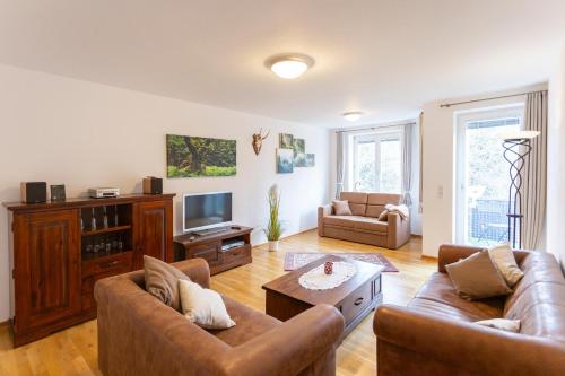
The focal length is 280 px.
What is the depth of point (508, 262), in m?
2.182
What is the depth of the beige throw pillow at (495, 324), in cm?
141.1
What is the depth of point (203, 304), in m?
1.659
